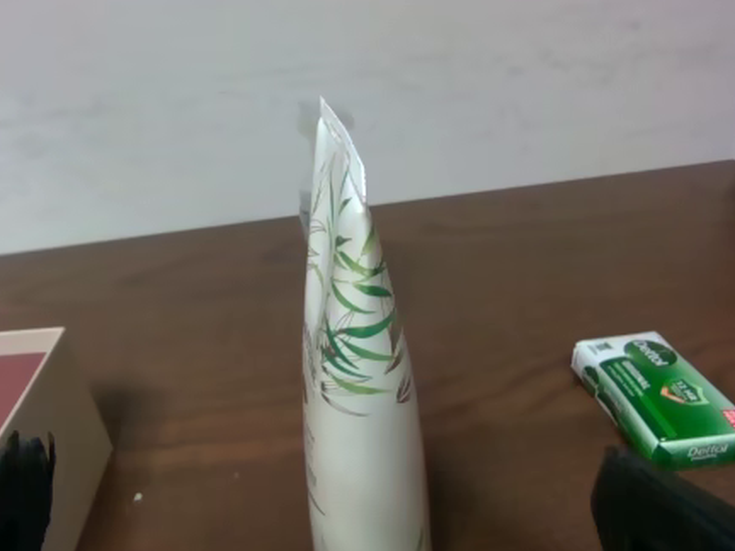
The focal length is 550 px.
> Please tell me the depth of the small green box at (664, 398) as seen from the camera.
A) 30 centimeters
B) 62 centimeters
A
> which is nearer, the surface at (143, 366) or the surface at (347, 276)
A) the surface at (143, 366)
B) the surface at (347, 276)
B
> Given the surface at (507, 77) and the surface at (327, 274), return the one closer to the camera.
A) the surface at (327, 274)
B) the surface at (507, 77)
A
> Which is at a greater distance from the camera, the surface at (159, 346) or the surface at (198, 65)?
A) the surface at (159, 346)
B) the surface at (198, 65)
B
